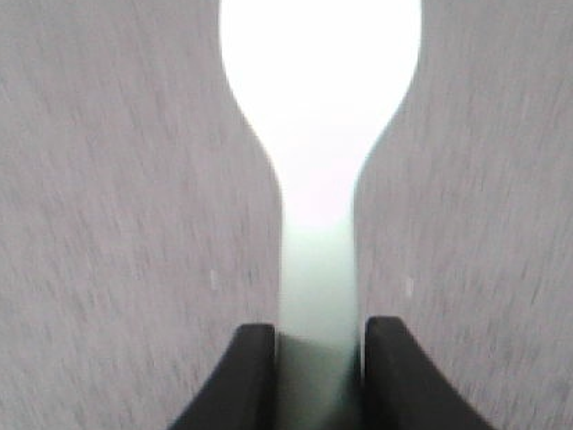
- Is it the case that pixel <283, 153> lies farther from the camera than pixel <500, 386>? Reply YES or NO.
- NO
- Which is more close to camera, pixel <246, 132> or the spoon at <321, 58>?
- The spoon at <321, 58>
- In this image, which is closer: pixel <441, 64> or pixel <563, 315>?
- Pixel <563, 315>
